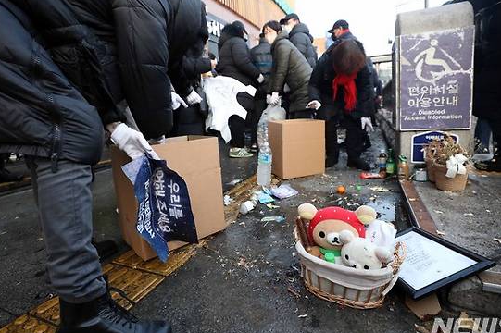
How far is the dark trousers at (x=240, y=122) from where the picture was taken? Give it in meters. No need to be exact.
Estimated at 3.4 metres.
Can you see whether the cardboard box at (x=194, y=177) or the stuffed bear plush toy at (x=332, y=229) is farther from the camera?
The cardboard box is further away.
How long would a straight line from the stuffed bear plush toy at (x=332, y=229) to the framed photo at (x=435, y=263) be? Give it in meters. No need to be exact.
Best guess: 0.4 metres.
Which one is farther, camera-wise: the surface at (x=177, y=248) or the framed photo at (x=435, y=263)?
The surface at (x=177, y=248) is more distant.
Between the dark trousers at (x=240, y=122) and the wicker basket at (x=349, y=279), what's the distance? Give it in meters. No need to be exact.
Looks like 2.4 metres.
Hey, which is nearer the camera, the surface at (x=329, y=252) or the surface at (x=494, y=43)?
That's the surface at (x=329, y=252).
Tell me: the wicker basket at (x=349, y=279) or the surface at (x=351, y=115), which is nearer the camera?
The wicker basket at (x=349, y=279) is closer.
